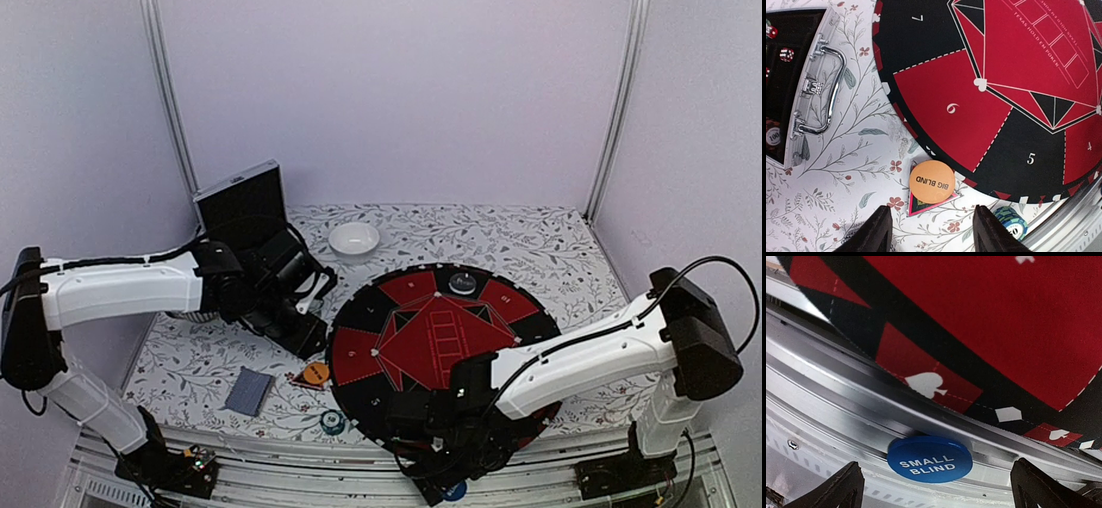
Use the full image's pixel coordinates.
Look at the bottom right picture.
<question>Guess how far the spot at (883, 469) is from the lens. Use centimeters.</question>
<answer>11 cm</answer>
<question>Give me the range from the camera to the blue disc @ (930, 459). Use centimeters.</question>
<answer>9 cm</answer>
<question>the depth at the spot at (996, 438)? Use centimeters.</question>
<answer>9 cm</answer>
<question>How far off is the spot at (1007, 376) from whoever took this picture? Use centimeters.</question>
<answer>6 cm</answer>
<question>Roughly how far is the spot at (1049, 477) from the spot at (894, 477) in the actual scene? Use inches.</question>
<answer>4 in</answer>
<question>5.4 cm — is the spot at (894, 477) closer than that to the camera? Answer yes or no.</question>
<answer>No</answer>
